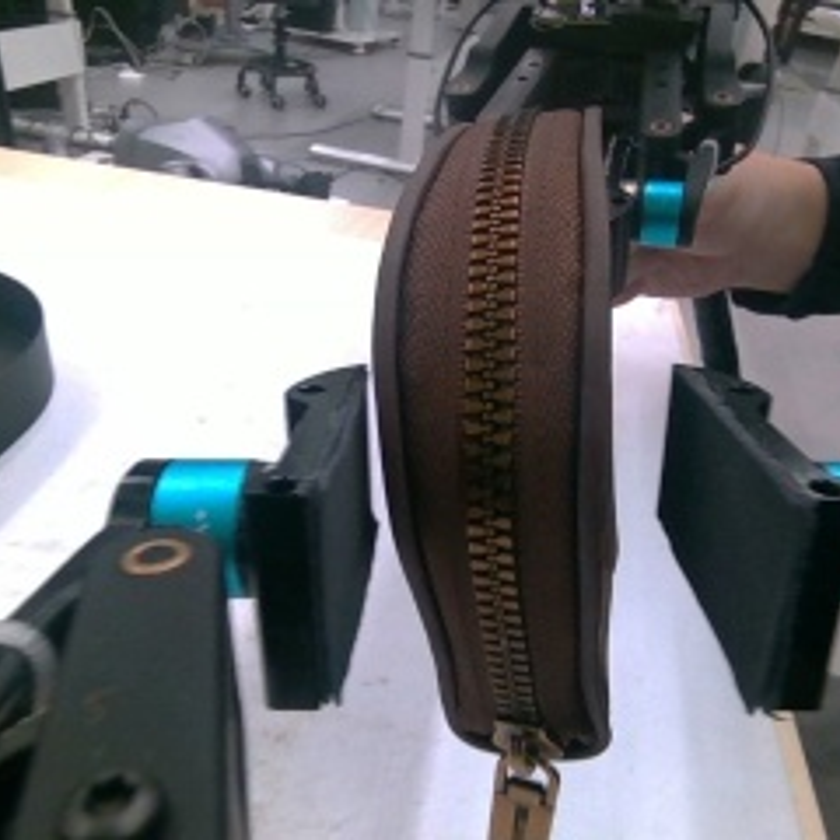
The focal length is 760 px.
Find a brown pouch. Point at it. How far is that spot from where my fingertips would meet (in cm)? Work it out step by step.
Where the fingertips would meet: at (516, 470), depth ≈ 11.4 cm
Brown pouch: at (495, 267), depth ≈ 8.8 cm
Ahead = object depth − fingertip depth = 8.8 − 11.4 = -2.6 cm
Right of the fingertips ≈ -0.5 cm
Down from the fingertips ≈ -2.5 cm
Distance = √(ahead² + right² + down²) = √((-2.6)² + (-0.5)² + (-2.5)²) = 3.6 cm
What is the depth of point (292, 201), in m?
0.555
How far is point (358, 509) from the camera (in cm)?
9.7
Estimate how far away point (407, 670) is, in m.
0.233
